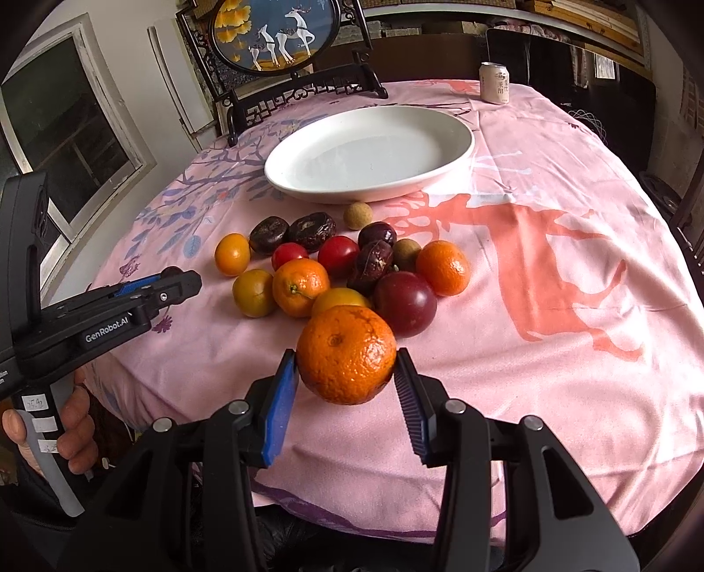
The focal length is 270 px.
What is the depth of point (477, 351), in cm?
14.8
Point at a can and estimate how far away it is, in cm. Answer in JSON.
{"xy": [495, 88], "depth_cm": 37.4}
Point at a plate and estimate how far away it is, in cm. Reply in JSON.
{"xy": [385, 152], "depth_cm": 31.1}
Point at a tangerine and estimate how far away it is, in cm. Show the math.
Position in the image: (346, 350)
Opposite edges: (296, 355), (395, 355)
Apparent size = 395 - 296 = 99 px
True size ~ 4.1 cm
Distance from the camera = focal length * true size / apparent size = 270 * 4.1 / 99 = 11.2 cm
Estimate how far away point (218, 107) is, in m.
1.23
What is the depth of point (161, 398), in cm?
15.3
